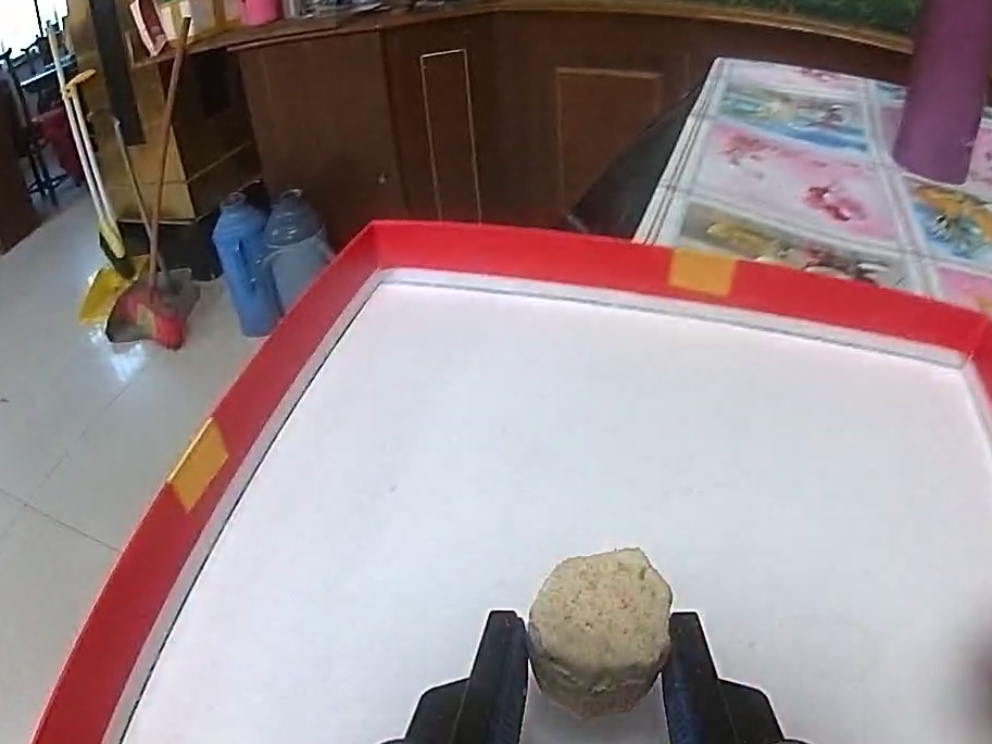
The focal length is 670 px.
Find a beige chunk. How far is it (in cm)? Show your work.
Position in the image: (598, 616)
Opposite edges: (530, 646), (668, 623)
Span in pixels = √((668 − 530)² + (646 − 623)²) = 140 px
True span ≈ 2.3 cm
Depth = focal length × true span / span in pixels = 670 × 2.3 / 140 = 11.0 cm
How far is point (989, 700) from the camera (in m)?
0.153
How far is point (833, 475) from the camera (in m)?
0.207
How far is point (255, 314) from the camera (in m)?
1.504
